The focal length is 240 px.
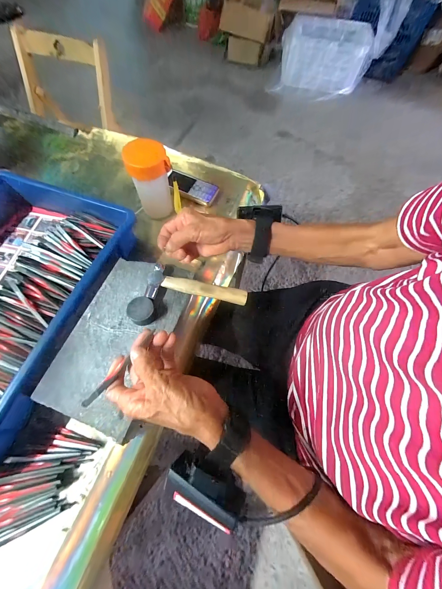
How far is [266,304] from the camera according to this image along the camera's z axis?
0.494 m

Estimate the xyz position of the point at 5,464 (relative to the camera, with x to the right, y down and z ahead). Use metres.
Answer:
(-0.270, 0.212, 0.299)

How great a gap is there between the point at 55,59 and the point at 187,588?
1669 mm

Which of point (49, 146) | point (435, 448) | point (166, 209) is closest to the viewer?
point (435, 448)

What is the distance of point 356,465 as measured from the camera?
21.6 cm

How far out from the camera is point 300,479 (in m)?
0.219

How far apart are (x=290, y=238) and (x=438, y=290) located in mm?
186

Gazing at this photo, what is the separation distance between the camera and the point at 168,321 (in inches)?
13.74

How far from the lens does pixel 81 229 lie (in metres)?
0.418

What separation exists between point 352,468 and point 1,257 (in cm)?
61.0

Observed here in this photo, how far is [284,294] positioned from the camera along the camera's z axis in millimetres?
486

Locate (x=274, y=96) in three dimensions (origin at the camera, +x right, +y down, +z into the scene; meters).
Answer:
(0.366, -1.360, 1.644)

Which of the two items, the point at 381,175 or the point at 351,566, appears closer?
the point at 351,566

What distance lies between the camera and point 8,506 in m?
0.277

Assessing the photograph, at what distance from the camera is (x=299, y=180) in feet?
4.177

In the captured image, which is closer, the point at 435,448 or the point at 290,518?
the point at 435,448

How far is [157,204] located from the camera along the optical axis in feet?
1.587

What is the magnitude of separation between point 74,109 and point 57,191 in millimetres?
827

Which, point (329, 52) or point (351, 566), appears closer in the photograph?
point (351, 566)

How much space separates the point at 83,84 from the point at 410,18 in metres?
1.983

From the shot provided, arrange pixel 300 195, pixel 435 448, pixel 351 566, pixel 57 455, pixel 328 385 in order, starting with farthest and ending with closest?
pixel 300 195 > pixel 57 455 > pixel 328 385 > pixel 351 566 > pixel 435 448

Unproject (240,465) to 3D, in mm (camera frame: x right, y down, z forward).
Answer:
(17, 149, 209)

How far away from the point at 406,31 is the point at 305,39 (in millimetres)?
617
